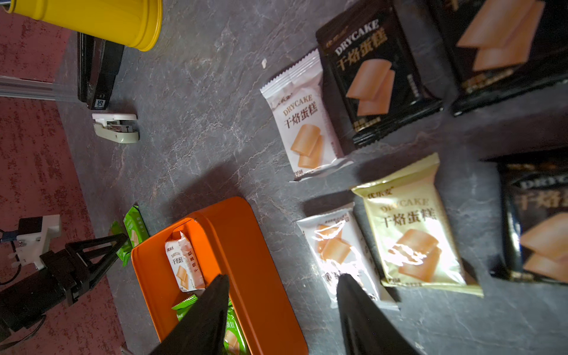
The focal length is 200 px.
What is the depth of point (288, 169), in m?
0.189
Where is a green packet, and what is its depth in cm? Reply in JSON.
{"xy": [235, 343], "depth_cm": 24.9}
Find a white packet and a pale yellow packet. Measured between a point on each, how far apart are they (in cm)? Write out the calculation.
White packet: pixel (332, 232), depth ≈ 16.0 cm
Pale yellow packet: pixel (421, 260), depth ≈ 13.0 cm
Difference in the image plane ≈ 5.1 cm
Depth difference = 16.0 - 13.0 = 3.0 cm
Total distance = √(difference in the image plane² + depth difference²) = √(5.1² + 3.0²) = 5.9 cm
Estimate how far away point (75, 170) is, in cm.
55.2
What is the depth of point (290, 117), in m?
0.162
